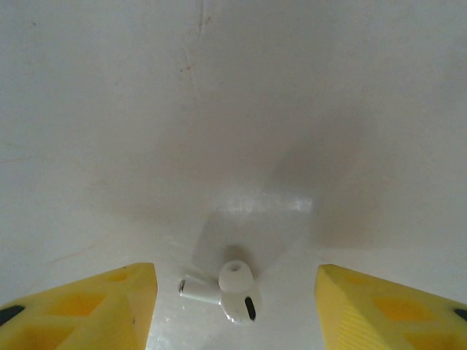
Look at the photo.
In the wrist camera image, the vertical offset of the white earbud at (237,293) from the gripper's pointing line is 0.012 meters down.
